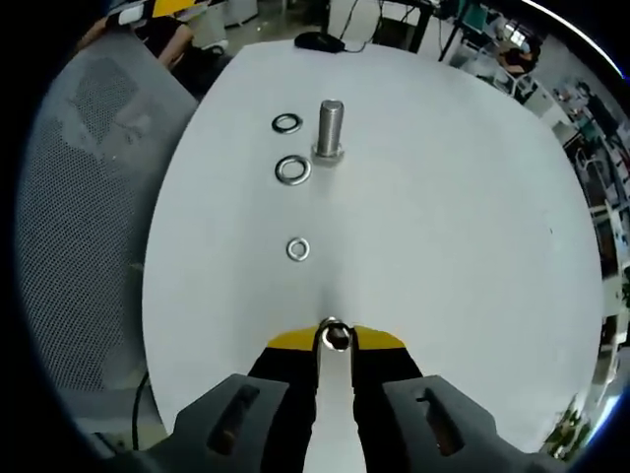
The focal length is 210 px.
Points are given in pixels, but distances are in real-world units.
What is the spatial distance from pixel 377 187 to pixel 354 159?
0.131 ft

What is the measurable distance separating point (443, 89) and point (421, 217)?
12.60 inches

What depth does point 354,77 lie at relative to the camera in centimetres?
26.6

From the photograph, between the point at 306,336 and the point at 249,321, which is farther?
the point at 249,321

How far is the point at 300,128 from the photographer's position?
21.7cm

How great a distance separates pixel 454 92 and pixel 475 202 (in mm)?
282

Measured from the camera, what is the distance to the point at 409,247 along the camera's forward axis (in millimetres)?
181

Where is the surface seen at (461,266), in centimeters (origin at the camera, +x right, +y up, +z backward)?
(13.4, -3.1, -17.9)

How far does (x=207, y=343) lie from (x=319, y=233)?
0.468 feet

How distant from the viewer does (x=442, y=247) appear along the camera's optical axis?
0.601ft

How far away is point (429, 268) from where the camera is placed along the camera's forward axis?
0.577ft

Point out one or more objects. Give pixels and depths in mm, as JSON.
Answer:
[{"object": "threaded stud", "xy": [330, 129], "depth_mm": 160}, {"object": "smaller washer", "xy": [297, 249], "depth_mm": 174}]

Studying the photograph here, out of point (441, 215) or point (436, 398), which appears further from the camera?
point (441, 215)

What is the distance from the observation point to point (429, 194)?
0.20 metres

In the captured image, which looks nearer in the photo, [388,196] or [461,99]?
[388,196]

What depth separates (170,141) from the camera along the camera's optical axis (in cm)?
21.2

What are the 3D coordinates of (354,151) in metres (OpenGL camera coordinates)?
(0.029, 0.091, -0.211)

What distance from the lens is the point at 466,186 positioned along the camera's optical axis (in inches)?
8.28
